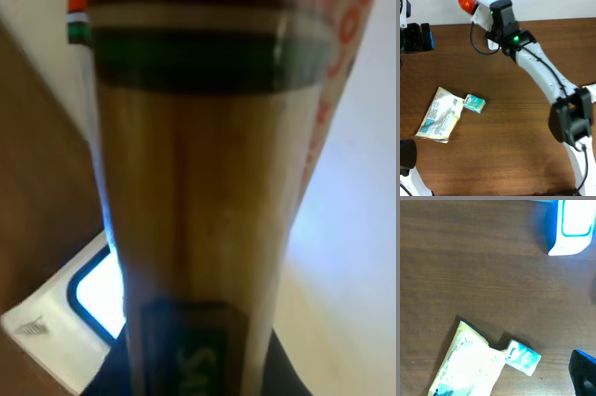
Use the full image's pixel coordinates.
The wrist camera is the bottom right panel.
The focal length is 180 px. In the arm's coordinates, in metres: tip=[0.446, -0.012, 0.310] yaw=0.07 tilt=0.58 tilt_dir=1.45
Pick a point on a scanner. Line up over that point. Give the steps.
Scanner: pixel (572, 227)
Where the gripper would land: (466, 329)
Gap right in the image ~ 0.228 m
Gap up in the image ~ 0.226 m
Image right, in the arm's axes = (cos(yaw), sin(yaw)) = (cos(0.07), sin(0.07)) = (0.998, 0.070)
Image up, in the arm's axes = (-sin(yaw), cos(yaw)) = (-0.070, 0.998)
Move = gap right * image right + gap up * image up = 0.228 * (0.998, 0.070) + 0.226 * (-0.070, 0.998) = (0.212, 0.242) m
New position = tip + move = (0.446, -0.012) + (0.212, 0.242) = (0.658, 0.230) m
Length of the move = sqrt(0.212**2 + 0.242**2) = 0.322 m
Already lined up (within 0.02 m)? 0.322 >= 0.02, so no
